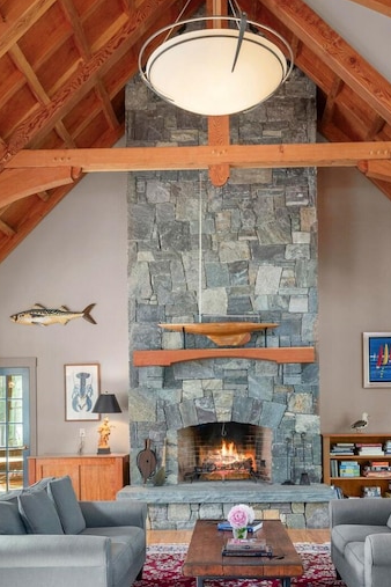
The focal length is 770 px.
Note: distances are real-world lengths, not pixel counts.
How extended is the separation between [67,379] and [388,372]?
4.28 metres

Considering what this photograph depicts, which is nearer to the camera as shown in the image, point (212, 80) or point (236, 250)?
point (212, 80)

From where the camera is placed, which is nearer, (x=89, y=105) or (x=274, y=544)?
(x=274, y=544)

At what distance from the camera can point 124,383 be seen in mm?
10282

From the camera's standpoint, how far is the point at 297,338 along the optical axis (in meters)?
8.94

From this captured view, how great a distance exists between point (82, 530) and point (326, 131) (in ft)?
21.9

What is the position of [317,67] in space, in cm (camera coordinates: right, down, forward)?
(144, -264, 903)

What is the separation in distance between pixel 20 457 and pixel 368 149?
608 centimetres

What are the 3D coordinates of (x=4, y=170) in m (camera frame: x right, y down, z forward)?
(-2.00, -1.28, 8.13)

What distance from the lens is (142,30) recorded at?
8510 mm

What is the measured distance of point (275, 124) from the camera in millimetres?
9100

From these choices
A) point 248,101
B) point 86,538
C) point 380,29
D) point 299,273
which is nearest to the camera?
point 86,538

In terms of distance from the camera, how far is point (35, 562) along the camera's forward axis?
4.43 metres

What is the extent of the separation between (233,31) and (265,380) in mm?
4967

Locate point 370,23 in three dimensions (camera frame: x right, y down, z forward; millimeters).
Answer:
(1750, -2685, 7665)

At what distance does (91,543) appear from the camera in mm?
4446

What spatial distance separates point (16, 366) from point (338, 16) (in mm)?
6023

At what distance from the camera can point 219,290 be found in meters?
9.02

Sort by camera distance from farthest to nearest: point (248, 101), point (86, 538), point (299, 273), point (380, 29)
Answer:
point (299, 273) → point (380, 29) → point (248, 101) → point (86, 538)

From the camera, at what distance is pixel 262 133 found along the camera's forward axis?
358 inches

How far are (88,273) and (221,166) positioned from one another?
10.5ft

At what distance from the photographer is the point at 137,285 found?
29.8ft

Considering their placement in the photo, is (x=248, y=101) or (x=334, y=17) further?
(x=334, y=17)
